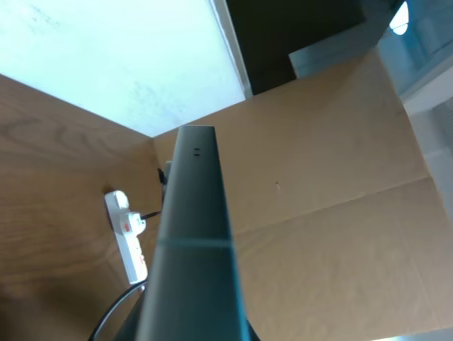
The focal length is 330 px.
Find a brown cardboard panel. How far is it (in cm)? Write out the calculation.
Location: (337, 200)
Opposite edges: (280, 87), (377, 338)
Apparent size = √((377 − 280)² + (338 − 87)²) = 269 px
True size ≈ 79.6 cm
Distance from the camera = focal length × true size / apparent size = 330 × 79.6 / 269 = 97.7 cm
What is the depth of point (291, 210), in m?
1.017
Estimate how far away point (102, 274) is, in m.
0.620
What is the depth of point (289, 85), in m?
1.032
